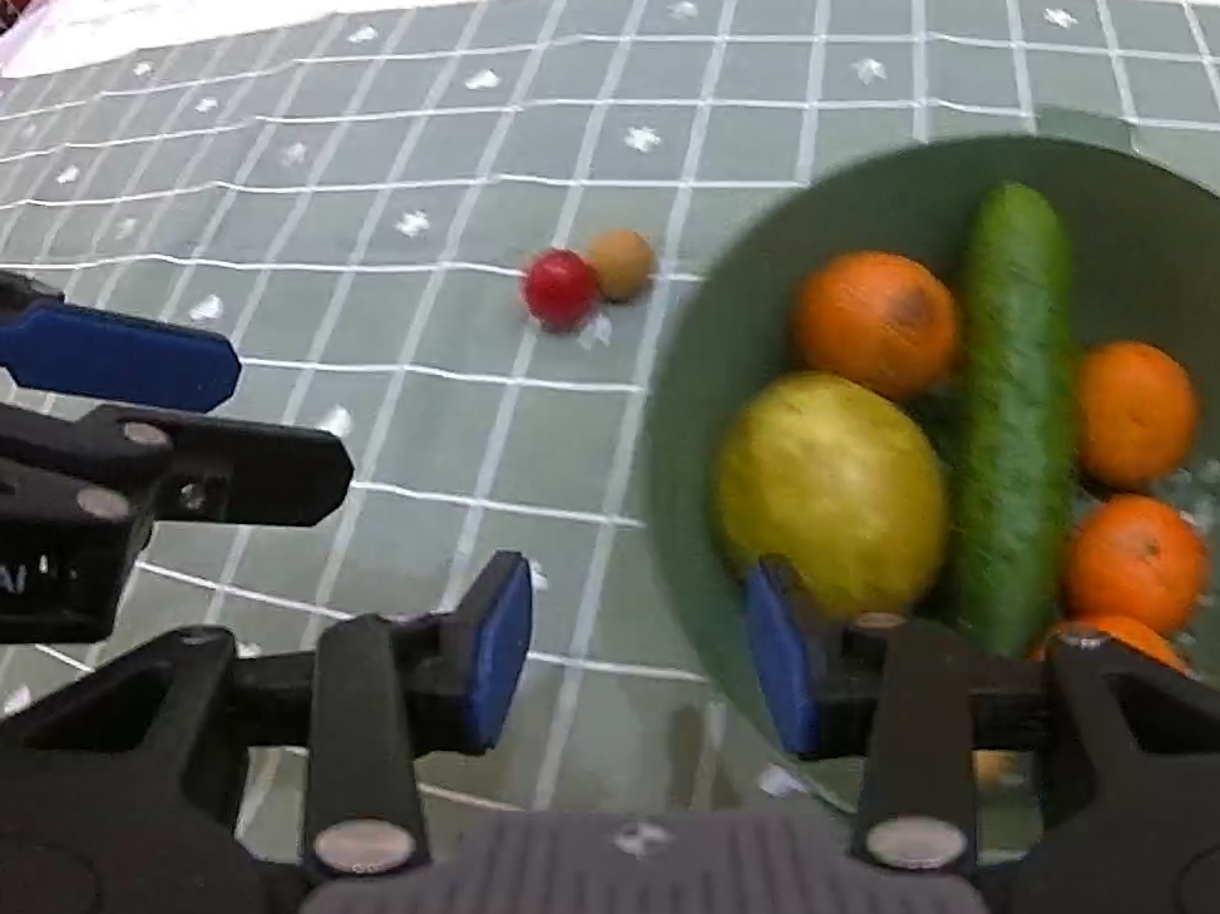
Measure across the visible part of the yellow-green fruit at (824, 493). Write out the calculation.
True size ≈ 6.8 cm
Edges: (721, 440), (946, 556)
Apparent size = √((946 - 721)² + (556 - 440)²) = 253 px
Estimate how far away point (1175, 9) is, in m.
0.393
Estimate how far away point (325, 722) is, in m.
0.073
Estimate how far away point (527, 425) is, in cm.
33.2
